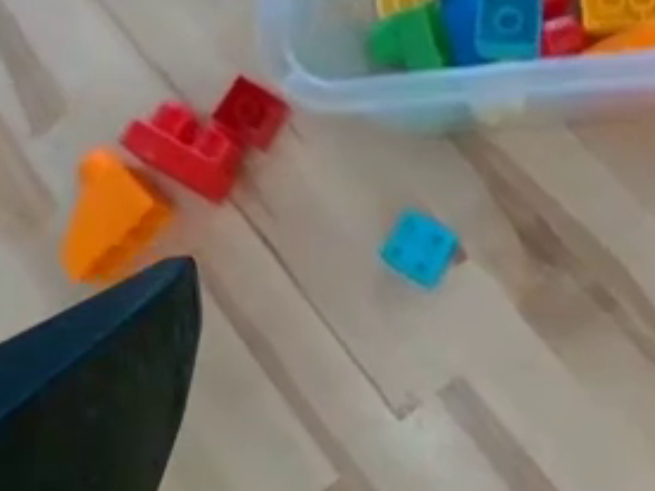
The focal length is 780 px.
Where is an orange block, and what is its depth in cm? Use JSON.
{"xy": [110, 208], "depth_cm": 44.4}
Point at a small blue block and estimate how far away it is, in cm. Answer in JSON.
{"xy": [418, 246], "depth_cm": 41.8}
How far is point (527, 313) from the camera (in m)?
0.421
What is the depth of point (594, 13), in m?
0.428
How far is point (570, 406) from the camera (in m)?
0.407
